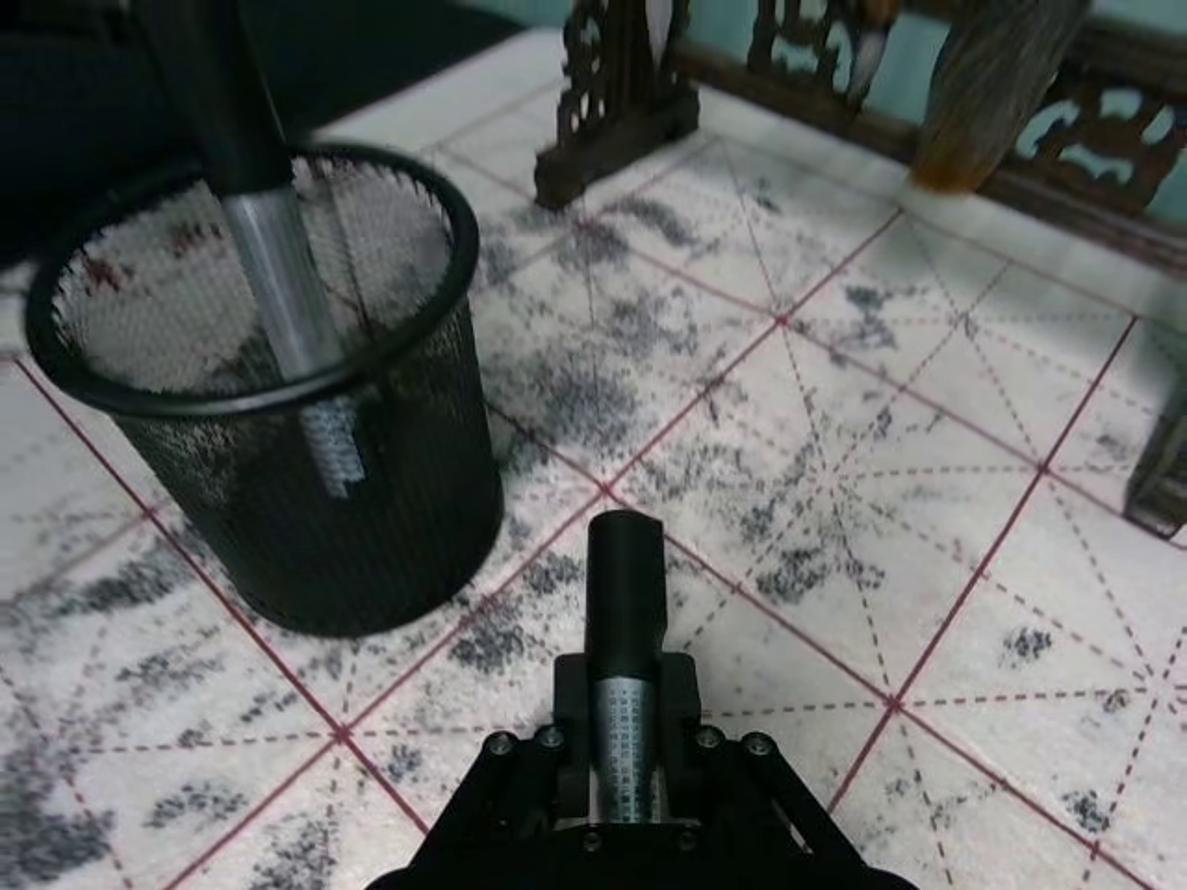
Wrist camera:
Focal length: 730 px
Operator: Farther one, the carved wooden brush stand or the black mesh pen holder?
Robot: the carved wooden brush stand
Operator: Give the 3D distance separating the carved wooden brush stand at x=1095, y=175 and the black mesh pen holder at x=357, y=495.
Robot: 23.4cm
